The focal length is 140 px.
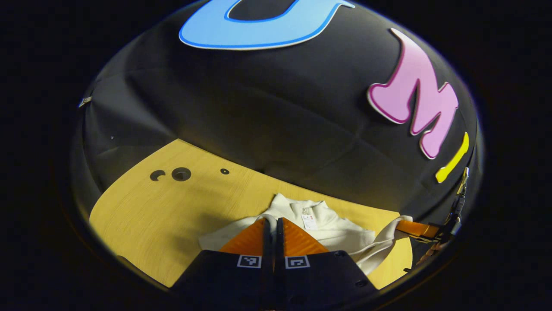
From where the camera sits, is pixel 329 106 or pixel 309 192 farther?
pixel 309 192

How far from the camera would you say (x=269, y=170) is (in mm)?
379

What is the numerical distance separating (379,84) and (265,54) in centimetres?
17.9

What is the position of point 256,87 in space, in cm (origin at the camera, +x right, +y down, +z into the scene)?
(-3.0, -13.2, 19.7)

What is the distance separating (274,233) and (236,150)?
0.268 m

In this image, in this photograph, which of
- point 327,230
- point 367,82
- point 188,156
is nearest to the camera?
point 367,82

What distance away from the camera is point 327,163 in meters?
0.296

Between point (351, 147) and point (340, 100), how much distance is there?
0.114 meters

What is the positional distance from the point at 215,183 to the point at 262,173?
0.454 feet

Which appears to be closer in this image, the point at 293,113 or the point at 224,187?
the point at 293,113

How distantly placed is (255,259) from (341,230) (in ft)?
1.067

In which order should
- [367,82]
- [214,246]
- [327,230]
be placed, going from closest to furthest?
[367,82]
[214,246]
[327,230]

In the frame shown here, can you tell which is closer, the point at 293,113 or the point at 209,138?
the point at 293,113

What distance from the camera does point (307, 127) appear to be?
0.238 m

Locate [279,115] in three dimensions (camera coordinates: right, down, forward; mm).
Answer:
(8, -85, 232)

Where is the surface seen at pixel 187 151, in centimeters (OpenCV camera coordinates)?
(-28.3, -2.5, 38.4)

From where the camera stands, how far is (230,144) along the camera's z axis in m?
0.332

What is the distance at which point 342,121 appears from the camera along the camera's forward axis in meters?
0.209

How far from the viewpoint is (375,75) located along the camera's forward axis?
12.7 centimetres

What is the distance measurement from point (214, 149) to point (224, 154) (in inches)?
1.32

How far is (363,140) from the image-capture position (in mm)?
224

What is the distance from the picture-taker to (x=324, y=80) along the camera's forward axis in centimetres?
16.3

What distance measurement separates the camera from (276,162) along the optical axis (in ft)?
1.123
